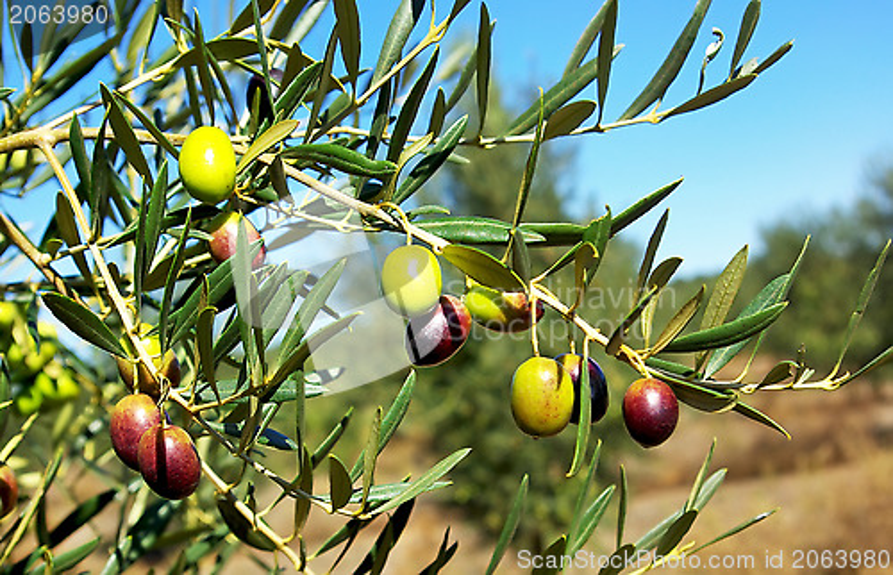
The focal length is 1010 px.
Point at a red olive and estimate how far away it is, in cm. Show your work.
Position in the image: (168, 461)
Opposite edges: (154, 425), (184, 497)
Span in the image = √((184 − 154)² + (497 − 425)²) = 78 px
True span ≈ 2.2 cm
Distance from the camera = focal length × true span ÷ span in the image = 1010 × 2.2 ÷ 78 = 28.5 cm
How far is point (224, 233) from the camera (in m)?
0.315
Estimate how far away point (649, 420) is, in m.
0.308
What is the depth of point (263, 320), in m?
0.286
